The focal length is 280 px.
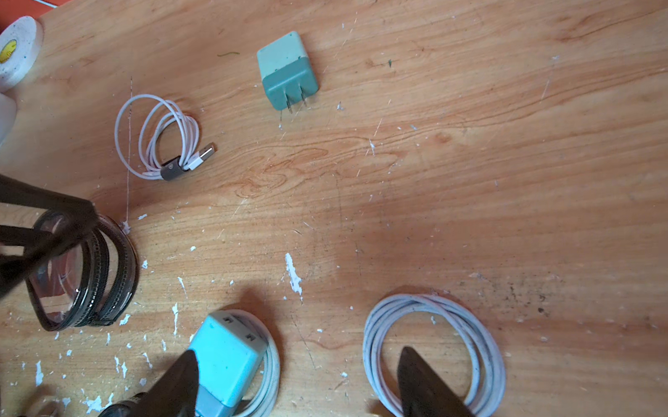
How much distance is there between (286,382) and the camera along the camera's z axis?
0.18 metres

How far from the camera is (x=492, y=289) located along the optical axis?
173 millimetres

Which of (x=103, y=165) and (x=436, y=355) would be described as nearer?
(x=436, y=355)

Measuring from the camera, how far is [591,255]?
16.9cm

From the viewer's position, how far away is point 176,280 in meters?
0.22

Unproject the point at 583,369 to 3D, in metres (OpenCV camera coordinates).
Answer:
(0.121, 0.074, 0.157)

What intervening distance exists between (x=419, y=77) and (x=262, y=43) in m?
0.15

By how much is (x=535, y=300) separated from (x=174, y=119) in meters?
0.31

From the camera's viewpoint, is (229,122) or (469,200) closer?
(469,200)

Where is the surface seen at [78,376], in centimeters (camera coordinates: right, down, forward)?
(-21.7, 13.3, 21.6)

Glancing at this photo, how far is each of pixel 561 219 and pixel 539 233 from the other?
0.01 m

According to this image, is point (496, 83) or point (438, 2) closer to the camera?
point (496, 83)

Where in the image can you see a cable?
[270,383]

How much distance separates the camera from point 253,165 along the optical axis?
0.23 m

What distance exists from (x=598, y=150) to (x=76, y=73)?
1.739 feet

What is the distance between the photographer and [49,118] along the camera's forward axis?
1.051ft

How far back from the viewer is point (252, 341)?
17.0cm

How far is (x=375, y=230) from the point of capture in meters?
0.20
